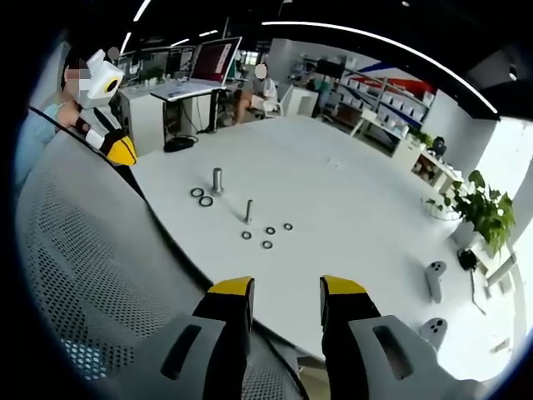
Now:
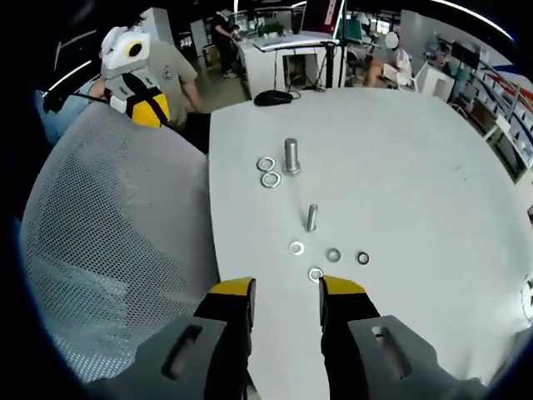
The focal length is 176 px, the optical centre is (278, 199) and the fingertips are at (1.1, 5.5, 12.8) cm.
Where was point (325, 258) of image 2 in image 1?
[266, 234]
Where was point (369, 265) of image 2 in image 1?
[294, 230]
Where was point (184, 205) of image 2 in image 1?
[145, 235]
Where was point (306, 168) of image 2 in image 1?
[227, 189]
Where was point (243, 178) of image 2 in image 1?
[185, 205]
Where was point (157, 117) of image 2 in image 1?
[132, 157]
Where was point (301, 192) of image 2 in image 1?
[231, 204]
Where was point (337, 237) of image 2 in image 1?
[269, 220]
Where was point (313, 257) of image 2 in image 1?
[260, 236]
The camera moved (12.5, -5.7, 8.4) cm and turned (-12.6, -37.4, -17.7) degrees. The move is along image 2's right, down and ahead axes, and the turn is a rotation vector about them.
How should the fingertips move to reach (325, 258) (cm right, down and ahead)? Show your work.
In image 1: (266, 234)
Lens distortion: small
Without the rotation = (266, 234) rotated by (12.6, 37.4, 17.7) degrees = (385, 211)
Parallax in x = 385 − 325 = 60 px
Pixels from centre = 385 − 278 = 107 px
Depth = (focal length × move right − pixels from centre × move ahead) / parallax = (176 × 12.5 − 107 × 8.4) / 60 = (2200 − 898.8) / 60 = 1301.2 / 60 = 21.7 cm
Right of the camera ≈ 6.2 cm
Down from the camera ≈ 7.7 cm
Offset = (right, down, depth) − fingertips = (6.2, 7.7, 21.7) − (1.1, 5.5, 12.8) = (5.1, 2.2, 8.9) cm
If I closed now, would that point be between the fingertips? no
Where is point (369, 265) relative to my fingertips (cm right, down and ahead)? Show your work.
In image 1: (294, 230)
Lens distortion: too large to triangulate
Depth by eye ≈ 20.6 cm
Right of the camera ≈ 12.5 cm
Down from the camera ≈ 9.0 cm
Offset = (right, down, depth) − fingertips = (12.5, 9.0, 20.6) − (1.1, 5.5, 12.8) = (11.4, 3.5, 7.8) cm
If I closed now, would that point be between the fingertips? no
